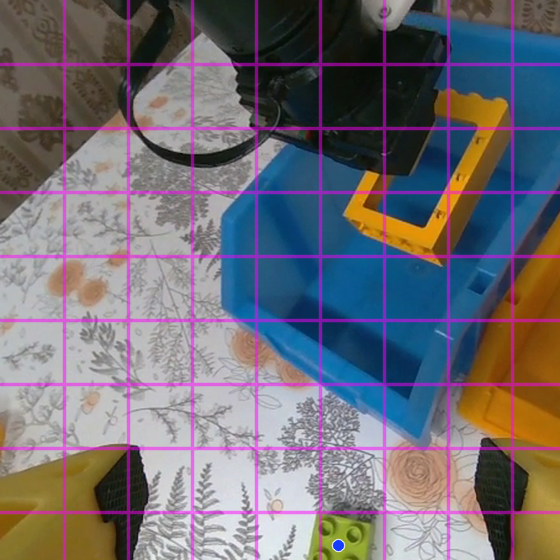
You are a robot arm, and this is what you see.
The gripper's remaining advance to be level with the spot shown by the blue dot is 0.106 m.
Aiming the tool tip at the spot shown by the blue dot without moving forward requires 0.018 m to the right and 0.170 m down.
